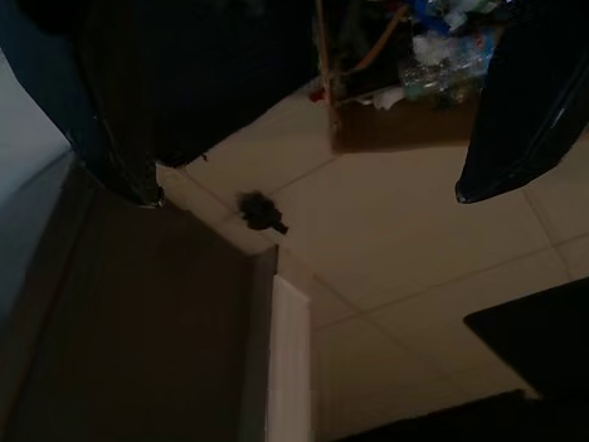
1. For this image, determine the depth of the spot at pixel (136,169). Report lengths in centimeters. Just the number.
9.5
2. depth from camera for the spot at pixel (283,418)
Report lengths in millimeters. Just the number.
862
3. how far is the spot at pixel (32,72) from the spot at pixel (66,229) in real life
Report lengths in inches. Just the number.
28.9
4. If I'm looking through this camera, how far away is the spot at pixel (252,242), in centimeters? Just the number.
104.7
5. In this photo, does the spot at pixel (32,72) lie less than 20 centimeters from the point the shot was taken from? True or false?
true
